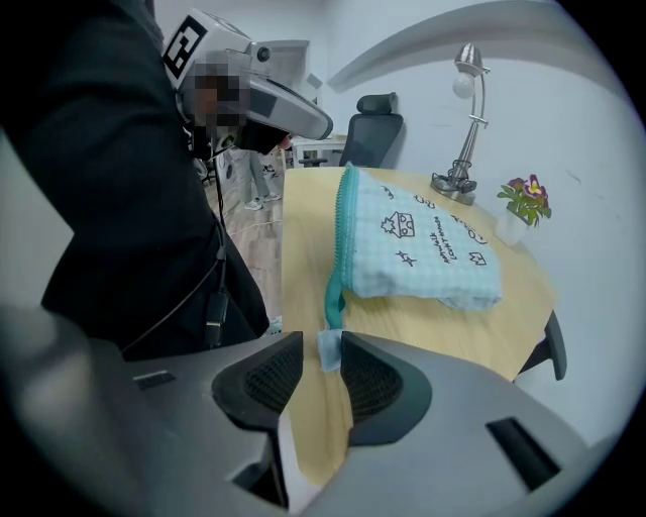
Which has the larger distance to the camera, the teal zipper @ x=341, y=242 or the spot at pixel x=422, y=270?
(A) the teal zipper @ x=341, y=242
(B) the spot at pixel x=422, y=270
(A) the teal zipper @ x=341, y=242
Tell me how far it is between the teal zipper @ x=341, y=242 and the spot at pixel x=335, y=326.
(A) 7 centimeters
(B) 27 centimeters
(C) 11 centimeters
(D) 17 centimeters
(A) 7 centimeters
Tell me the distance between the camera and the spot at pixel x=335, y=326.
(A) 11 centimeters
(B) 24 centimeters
(A) 11 centimeters
